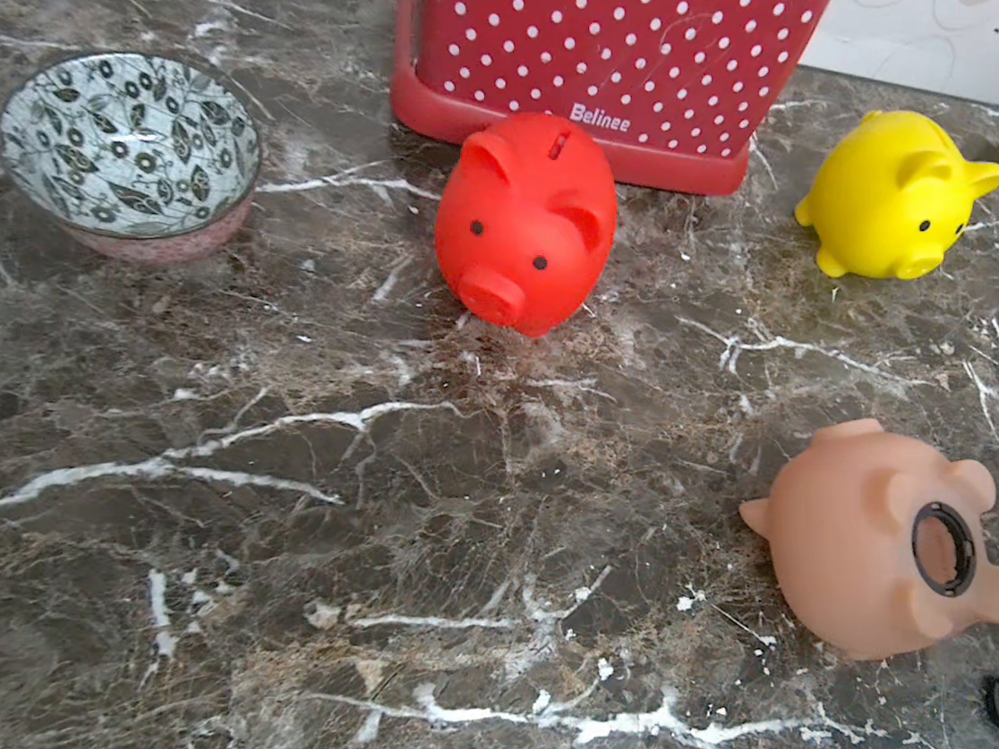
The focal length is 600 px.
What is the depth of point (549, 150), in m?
0.32
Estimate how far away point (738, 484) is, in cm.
39.9
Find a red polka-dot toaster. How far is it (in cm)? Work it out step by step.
Pixel: (638, 26)
Endpoints: (395, 55), (800, 55)
Apparent span = 800 − 395 = 405 px
Physical span ≈ 27.0 cm
Depth = focal length × physical span ÷ apparent span = 600 × 27.0 ÷ 405 = 40.0 cm
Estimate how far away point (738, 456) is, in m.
0.41
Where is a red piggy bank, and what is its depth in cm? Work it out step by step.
Pixel: (525, 227)
Endpoints: (444, 192), (610, 249)
Apparent span = √((610 − 444)² + (249 − 192)²) = 176 px
Physical span ≈ 9.4 cm
Depth = focal length × physical span ÷ apparent span = 600 × 9.4 ÷ 176 = 32.0 cm
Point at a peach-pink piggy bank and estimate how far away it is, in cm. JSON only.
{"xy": [871, 511], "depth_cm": 29.6}
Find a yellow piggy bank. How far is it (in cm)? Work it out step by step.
Pixel: (895, 191)
Endpoints: (830, 153), (948, 247)
Apparent span = √((948 − 830)² + (247 − 153)²) = 151 px
Physical span ≈ 11.1 cm
Depth = focal length × physical span ÷ apparent span = 600 × 11.1 ÷ 151 = 44.1 cm
